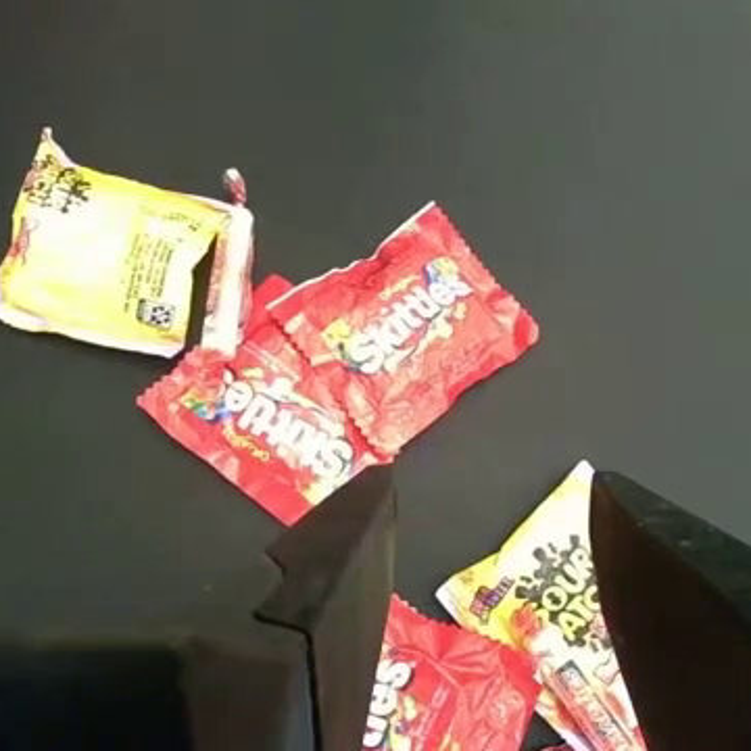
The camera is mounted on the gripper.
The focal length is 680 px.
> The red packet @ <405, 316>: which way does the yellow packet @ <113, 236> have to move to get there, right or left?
Right.
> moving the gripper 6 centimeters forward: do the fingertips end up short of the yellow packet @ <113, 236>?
Yes.
